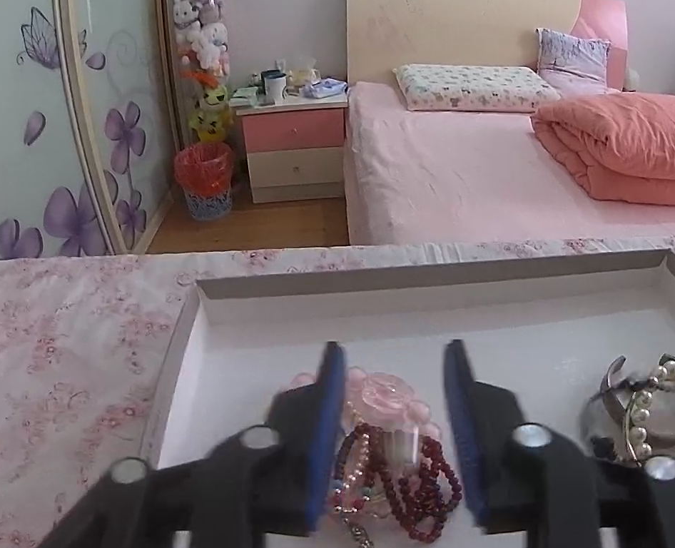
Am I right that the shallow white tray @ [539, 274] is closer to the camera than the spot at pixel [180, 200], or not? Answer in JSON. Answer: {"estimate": true}
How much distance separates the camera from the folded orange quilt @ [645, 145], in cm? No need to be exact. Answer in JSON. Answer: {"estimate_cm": 88}
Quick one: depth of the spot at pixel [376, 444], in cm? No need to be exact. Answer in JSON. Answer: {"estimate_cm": 18}
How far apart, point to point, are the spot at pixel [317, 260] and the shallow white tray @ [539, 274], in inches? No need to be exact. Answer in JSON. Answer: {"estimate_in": 6}
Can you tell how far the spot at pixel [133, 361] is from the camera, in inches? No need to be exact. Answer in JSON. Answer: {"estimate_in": 10}
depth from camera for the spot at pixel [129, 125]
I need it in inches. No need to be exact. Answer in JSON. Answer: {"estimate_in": 61}
